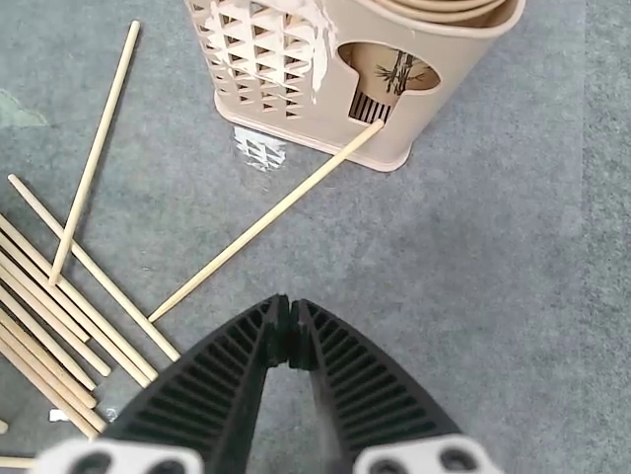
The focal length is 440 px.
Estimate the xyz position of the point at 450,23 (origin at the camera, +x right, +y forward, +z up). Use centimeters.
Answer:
(4.6, 16.5, 7.9)

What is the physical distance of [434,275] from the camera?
0.309 metres

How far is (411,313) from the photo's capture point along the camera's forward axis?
0.303m

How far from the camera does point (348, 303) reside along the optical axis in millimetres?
301

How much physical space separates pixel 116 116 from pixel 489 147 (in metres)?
0.268

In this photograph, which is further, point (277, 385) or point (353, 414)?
point (277, 385)

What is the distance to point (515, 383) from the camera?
30.0cm

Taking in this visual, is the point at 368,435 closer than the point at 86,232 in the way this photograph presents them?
Yes

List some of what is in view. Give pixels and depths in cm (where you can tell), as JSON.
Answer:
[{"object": "leaning chopstick", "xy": [267, 223]}, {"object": "basket", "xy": [296, 59], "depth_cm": 22.0}]

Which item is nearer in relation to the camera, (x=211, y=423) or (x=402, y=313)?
(x=211, y=423)

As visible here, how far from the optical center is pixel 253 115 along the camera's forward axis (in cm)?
30.2

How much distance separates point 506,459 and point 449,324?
93 mm

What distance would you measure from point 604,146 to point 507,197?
0.297 ft

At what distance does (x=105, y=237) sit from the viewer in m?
0.295

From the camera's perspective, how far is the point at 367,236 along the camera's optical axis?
12.21 inches

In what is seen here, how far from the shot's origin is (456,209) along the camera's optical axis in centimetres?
31.9

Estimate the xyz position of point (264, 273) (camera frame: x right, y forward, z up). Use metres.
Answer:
(-0.041, 0.300, -0.024)

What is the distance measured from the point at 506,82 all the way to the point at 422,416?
32.1cm
